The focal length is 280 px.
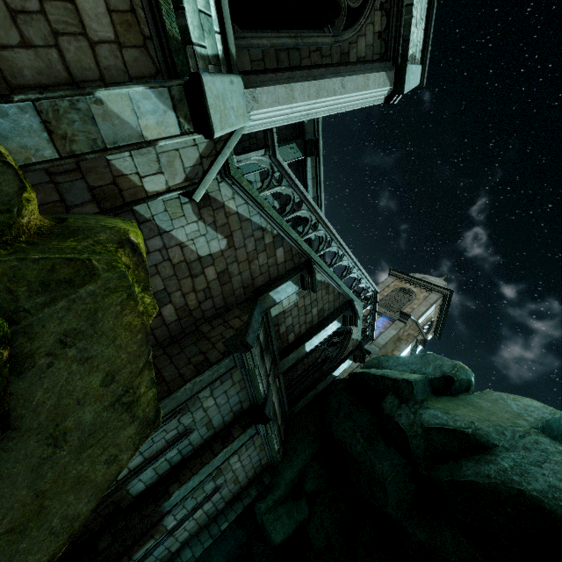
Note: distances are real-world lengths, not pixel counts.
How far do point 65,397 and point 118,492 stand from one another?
6.54 meters

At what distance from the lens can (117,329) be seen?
2449 millimetres

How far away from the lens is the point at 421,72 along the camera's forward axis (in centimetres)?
1242

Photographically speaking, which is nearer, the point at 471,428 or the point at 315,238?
the point at 471,428

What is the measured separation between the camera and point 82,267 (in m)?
2.28

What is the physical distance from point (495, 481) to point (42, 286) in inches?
377

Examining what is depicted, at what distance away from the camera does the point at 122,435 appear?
251cm

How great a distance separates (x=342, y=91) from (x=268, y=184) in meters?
2.75

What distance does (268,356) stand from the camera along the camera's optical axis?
914cm

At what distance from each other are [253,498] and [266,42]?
13.7 m

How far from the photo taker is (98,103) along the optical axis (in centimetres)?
337

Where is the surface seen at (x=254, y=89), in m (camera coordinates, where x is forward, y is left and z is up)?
(5.26, 0.50, 3.59)

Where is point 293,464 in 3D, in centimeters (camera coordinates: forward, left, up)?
(1100, -50, -717)

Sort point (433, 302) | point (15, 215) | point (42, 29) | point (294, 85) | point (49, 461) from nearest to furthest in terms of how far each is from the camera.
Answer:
point (49, 461)
point (15, 215)
point (42, 29)
point (294, 85)
point (433, 302)

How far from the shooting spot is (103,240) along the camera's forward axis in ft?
9.45

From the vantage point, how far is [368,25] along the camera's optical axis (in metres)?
6.93

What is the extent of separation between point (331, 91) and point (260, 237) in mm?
3880

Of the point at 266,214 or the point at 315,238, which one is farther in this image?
the point at 315,238

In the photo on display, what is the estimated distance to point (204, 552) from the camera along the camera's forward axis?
10211 mm

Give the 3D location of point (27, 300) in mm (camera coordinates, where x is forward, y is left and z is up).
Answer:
(1923, 1734, -135)

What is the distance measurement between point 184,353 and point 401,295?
72.4ft

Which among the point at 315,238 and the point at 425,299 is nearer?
the point at 315,238

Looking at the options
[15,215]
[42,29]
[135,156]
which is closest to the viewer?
[15,215]
